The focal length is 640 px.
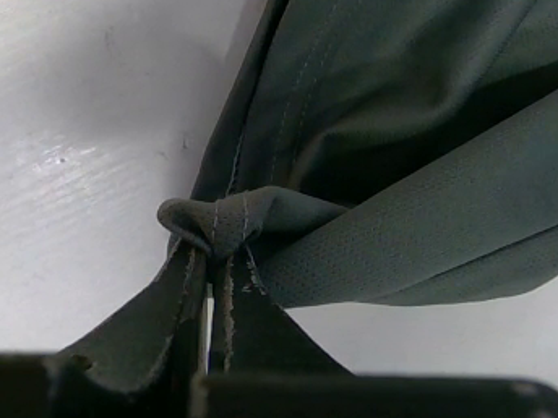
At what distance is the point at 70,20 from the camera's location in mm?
173

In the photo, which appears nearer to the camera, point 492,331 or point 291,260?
point 291,260

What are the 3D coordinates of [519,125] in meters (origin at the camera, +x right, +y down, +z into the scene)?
(0.074, -0.026, 0.199)

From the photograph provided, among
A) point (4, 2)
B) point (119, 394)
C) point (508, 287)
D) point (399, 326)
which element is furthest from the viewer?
point (399, 326)

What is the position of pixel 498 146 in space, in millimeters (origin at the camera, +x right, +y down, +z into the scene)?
(67, -19, 197)

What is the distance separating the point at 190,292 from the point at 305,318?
0.140 meters

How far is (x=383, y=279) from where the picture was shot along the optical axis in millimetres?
184

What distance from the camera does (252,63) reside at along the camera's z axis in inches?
7.40

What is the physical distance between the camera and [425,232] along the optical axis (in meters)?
0.188

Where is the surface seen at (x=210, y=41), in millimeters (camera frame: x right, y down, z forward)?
(-21, -50, 185)

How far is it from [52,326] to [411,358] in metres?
0.140

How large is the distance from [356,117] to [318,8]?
36mm

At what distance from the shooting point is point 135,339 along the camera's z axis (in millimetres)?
85

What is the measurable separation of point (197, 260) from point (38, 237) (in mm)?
98

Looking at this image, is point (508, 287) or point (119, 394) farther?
point (508, 287)

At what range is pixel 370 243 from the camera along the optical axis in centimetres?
18.0

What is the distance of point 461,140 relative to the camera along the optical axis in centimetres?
20.7

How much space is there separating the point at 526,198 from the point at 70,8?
0.149m

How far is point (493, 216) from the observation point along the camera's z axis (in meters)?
0.200

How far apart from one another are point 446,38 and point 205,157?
0.082 meters

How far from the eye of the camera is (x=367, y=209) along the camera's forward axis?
7.19 inches

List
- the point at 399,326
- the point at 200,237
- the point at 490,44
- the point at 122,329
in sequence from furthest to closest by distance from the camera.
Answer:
the point at 399,326, the point at 490,44, the point at 200,237, the point at 122,329
